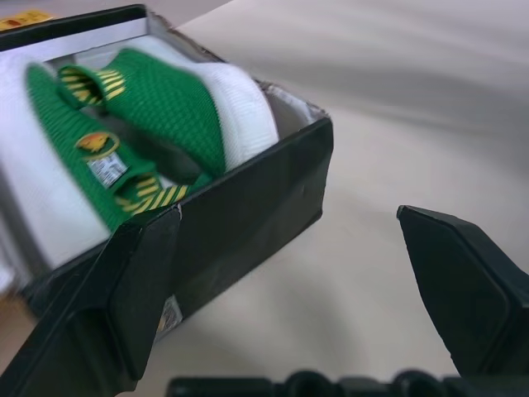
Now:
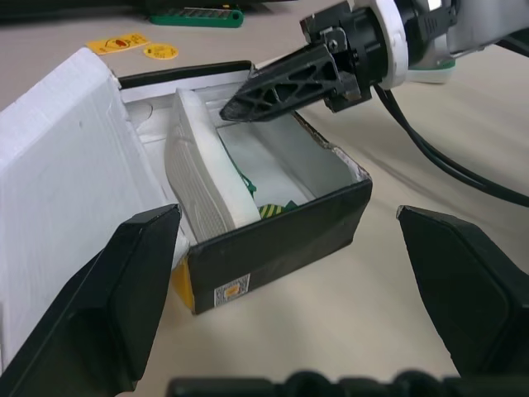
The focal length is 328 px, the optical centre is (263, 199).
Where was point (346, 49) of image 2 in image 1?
out of view
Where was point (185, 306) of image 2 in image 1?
hidden
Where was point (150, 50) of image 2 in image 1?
hidden
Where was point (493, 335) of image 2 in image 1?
on the gripper
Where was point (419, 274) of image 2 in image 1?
on the gripper
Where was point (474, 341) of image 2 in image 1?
on the gripper
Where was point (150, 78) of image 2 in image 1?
[31, 32]
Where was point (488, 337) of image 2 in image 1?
on the gripper
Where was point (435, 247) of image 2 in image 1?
on the gripper
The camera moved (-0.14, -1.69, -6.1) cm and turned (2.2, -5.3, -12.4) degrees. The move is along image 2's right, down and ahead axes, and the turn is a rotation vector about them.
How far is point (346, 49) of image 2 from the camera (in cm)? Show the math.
Same point in image 1: out of view, so can't triangulate
Estimated depth: about 18.8 cm
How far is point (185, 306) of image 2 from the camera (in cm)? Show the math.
Same point in image 1: hidden, so can't triangulate
Estimated depth: about 21.0 cm
